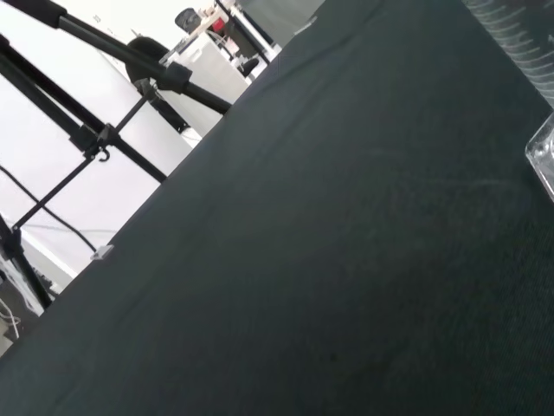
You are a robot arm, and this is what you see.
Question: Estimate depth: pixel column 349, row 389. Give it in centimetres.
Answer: Estimated at 16.4 centimetres.

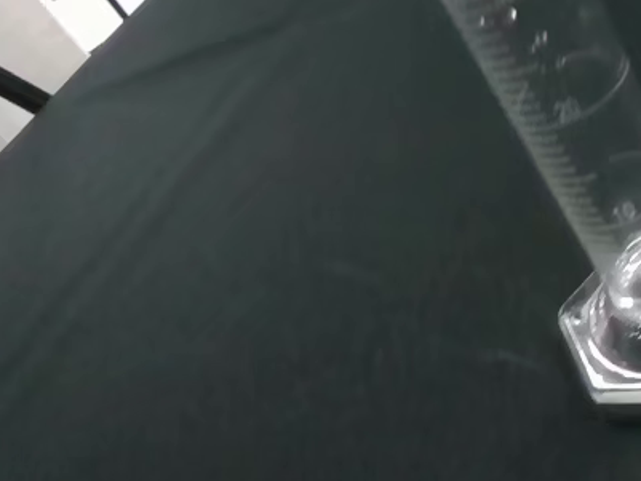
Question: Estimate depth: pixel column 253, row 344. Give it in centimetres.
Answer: Estimated at 33.8 centimetres.

